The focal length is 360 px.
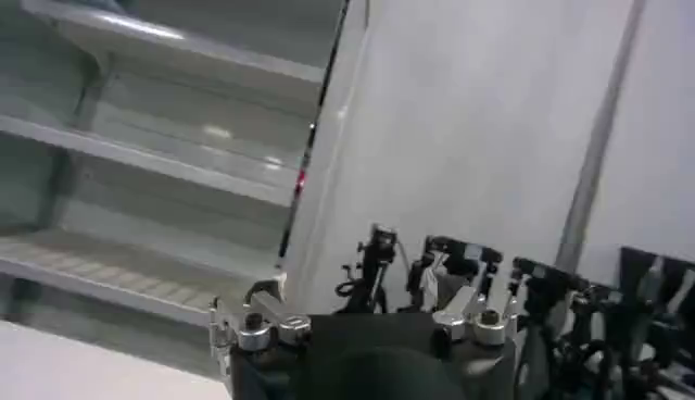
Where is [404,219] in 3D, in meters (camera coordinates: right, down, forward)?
(0.217, 0.050, 1.488)

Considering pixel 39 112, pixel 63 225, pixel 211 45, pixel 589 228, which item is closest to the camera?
pixel 211 45

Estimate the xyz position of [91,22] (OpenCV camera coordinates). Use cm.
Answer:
(-73.9, -52.2, 100.9)

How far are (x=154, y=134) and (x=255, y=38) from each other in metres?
0.525

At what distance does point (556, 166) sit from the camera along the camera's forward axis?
4.990ft

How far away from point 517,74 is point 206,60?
121.8 centimetres

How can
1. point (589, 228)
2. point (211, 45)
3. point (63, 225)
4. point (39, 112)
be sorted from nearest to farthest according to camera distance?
point (211, 45)
point (39, 112)
point (63, 225)
point (589, 228)

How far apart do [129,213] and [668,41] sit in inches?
89.25

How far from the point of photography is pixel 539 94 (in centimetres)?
150.7

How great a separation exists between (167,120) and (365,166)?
0.776m

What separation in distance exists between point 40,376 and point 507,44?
1.739 metres

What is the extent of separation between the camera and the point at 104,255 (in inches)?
46.12

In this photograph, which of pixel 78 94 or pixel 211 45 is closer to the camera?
pixel 211 45

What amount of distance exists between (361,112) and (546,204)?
881mm

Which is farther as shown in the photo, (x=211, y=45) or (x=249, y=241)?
(x=249, y=241)

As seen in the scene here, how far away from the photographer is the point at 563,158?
151.9 cm

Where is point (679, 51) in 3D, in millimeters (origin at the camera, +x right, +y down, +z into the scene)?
(1366, -646, 1490)

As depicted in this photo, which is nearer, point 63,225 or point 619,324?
point 619,324

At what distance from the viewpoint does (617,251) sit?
1.534m

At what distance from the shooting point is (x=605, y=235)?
1.532 metres

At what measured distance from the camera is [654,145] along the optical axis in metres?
1.512

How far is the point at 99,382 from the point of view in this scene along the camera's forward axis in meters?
0.495

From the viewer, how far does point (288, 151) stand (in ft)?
4.401
